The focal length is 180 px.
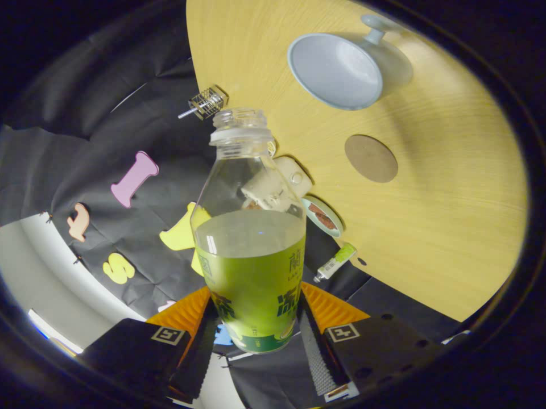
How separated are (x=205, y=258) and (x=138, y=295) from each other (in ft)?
3.482

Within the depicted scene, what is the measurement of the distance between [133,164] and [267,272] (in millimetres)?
851

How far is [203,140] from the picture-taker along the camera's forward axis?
668 mm

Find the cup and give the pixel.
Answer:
(335,71)

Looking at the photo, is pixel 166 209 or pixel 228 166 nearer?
pixel 228 166

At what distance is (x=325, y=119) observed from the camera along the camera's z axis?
30.4 centimetres

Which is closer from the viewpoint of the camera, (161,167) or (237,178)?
(237,178)

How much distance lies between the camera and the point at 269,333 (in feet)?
0.310

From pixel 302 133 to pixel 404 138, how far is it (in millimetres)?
285

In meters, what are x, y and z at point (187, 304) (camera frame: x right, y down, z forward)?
(-0.053, 0.073, 0.090)

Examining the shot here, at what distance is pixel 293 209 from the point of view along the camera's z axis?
88 millimetres

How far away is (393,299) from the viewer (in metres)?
0.661

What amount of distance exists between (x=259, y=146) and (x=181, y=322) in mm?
118

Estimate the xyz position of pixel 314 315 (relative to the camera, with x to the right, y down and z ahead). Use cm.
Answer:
(2.5, 7.1, 8.3)

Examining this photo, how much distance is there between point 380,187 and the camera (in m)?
0.337

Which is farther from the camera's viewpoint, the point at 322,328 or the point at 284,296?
the point at 284,296

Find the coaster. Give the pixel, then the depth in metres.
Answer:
(371,158), 0.291 metres

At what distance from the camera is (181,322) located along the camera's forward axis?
6.8 cm

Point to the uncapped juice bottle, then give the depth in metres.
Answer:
(251, 255), 0.077 metres

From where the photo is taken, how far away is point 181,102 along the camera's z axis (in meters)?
0.609
